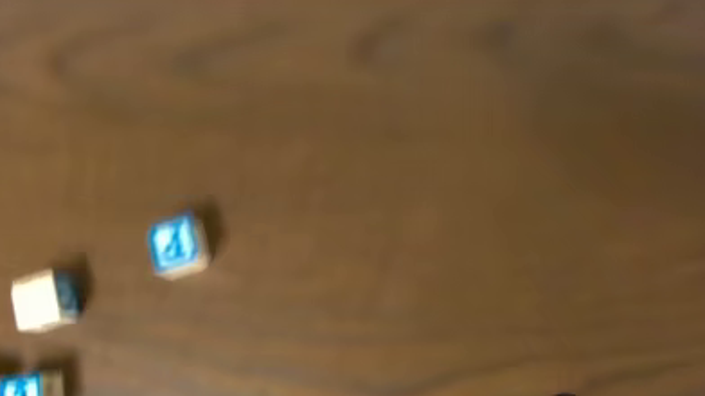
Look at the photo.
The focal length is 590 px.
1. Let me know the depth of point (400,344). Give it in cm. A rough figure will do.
38cm
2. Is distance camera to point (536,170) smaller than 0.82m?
yes
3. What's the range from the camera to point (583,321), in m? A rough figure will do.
0.39m
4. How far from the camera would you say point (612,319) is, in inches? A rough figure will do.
15in
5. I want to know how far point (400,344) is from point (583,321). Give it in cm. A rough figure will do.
12cm
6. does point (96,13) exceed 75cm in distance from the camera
no
